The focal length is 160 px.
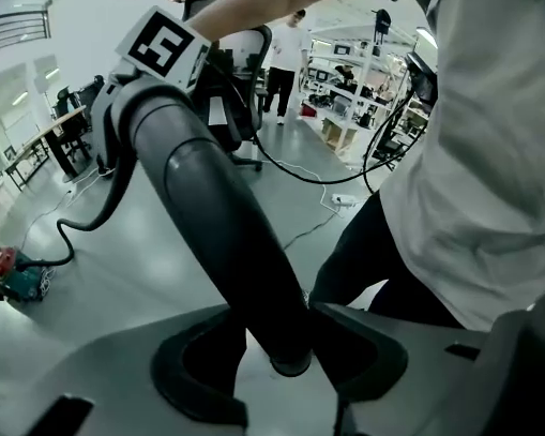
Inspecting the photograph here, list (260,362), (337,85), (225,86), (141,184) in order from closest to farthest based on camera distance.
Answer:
(260,362) → (225,86) → (141,184) → (337,85)

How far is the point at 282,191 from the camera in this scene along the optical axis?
1.381 meters

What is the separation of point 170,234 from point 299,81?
342.8 cm

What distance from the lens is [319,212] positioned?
49.79 inches

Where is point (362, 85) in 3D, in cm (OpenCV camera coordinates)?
(92.5, -140.7, 129.0)

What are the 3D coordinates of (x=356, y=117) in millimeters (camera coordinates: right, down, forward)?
(1133, -1398, 1878)

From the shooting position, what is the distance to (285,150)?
6.181 feet

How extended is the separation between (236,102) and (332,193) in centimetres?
107.4

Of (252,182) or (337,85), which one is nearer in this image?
(252,182)

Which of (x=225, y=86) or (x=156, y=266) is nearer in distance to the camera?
(x=225, y=86)

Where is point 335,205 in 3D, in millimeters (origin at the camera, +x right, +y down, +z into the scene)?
(541, -113, 1328)

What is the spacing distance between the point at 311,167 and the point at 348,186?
17.72 inches

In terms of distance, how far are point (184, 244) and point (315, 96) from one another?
9.579 ft

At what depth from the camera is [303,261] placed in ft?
3.203

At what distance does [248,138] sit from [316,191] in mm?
756

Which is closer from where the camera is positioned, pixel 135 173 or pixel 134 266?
pixel 134 266

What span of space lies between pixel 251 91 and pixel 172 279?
116.8 centimetres

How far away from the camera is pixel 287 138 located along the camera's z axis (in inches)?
84.07

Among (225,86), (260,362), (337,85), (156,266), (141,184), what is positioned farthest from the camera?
(337,85)

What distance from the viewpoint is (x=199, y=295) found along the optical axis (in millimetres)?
786

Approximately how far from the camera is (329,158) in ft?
6.235

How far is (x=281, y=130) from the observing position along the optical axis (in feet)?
7.621

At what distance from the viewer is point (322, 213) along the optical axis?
1259mm
